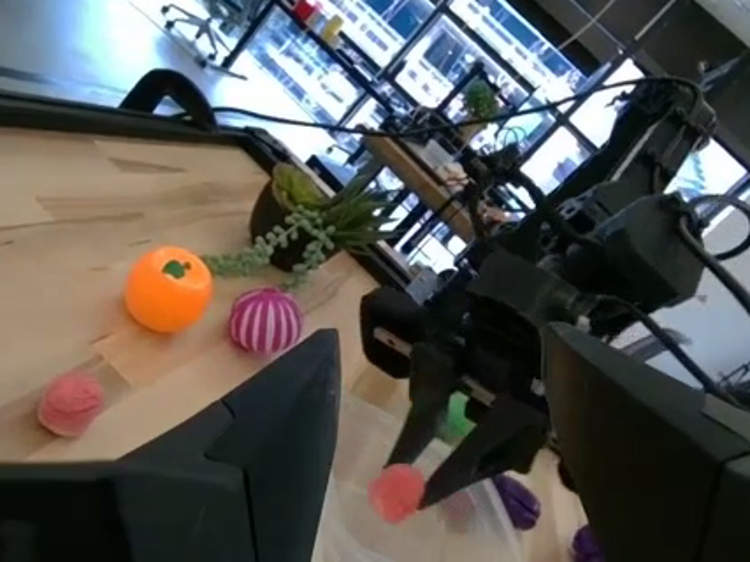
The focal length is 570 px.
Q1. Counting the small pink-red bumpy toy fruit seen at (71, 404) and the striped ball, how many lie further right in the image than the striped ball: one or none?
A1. none

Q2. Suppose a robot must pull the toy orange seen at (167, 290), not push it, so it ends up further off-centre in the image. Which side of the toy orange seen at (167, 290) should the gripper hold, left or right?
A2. left

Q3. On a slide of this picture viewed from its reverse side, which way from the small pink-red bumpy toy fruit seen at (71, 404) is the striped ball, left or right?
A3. left

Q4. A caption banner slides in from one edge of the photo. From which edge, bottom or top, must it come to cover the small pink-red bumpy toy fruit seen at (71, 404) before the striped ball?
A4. bottom

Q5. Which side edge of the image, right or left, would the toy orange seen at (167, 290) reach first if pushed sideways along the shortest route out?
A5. left

